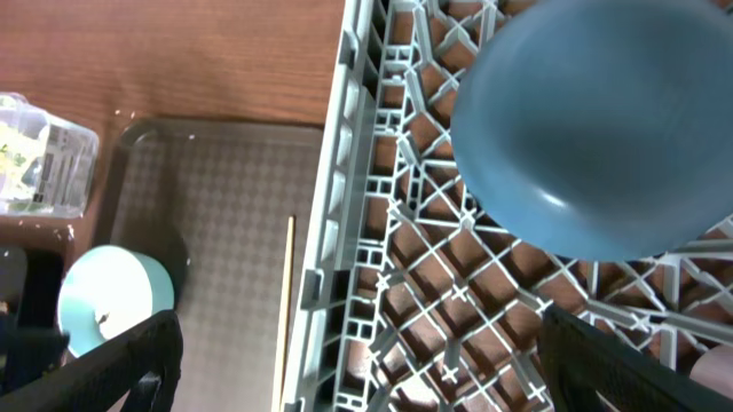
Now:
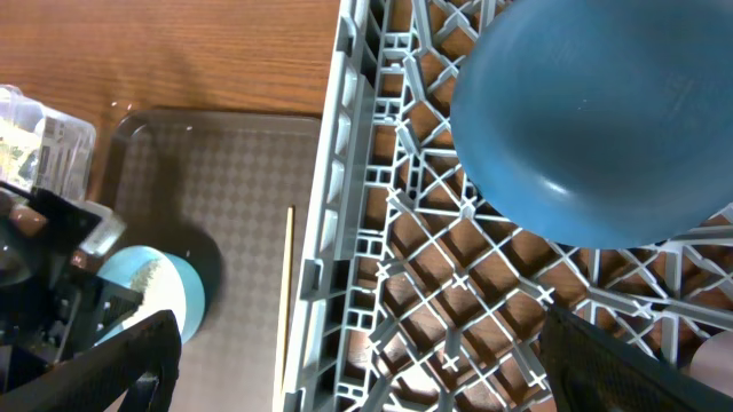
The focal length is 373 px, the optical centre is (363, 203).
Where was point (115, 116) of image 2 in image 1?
[118, 124]
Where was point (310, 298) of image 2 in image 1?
[311, 307]
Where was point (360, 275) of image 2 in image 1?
[360, 284]
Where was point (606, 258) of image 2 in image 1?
[604, 270]
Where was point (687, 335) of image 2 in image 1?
[686, 348]
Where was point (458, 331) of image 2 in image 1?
[458, 342]
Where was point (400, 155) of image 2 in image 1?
[400, 165]
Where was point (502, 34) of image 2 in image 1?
[502, 48]
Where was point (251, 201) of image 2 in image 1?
[252, 211]
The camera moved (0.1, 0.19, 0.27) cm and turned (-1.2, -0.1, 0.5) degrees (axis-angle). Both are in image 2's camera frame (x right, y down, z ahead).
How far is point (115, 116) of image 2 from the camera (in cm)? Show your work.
In image 1: (118, 124)
Lens distortion: small
With the camera's turn undone = (118, 124) rotated by (1.2, 0.1, -0.5) degrees = (117, 118)
Shift in x = 117 - 115 = 2 px, too small to triangulate
Depth by eye ≈ 46.4 cm
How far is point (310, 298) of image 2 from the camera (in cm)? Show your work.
In image 1: (311, 307)
Lens distortion: small
With the camera's turn undone = (311, 307) rotated by (1.2, 0.1, -0.5) degrees = (313, 299)
Shift in x = 313 - 310 = 3 px, too small to triangulate
Depth by eye ≈ 27.5 cm
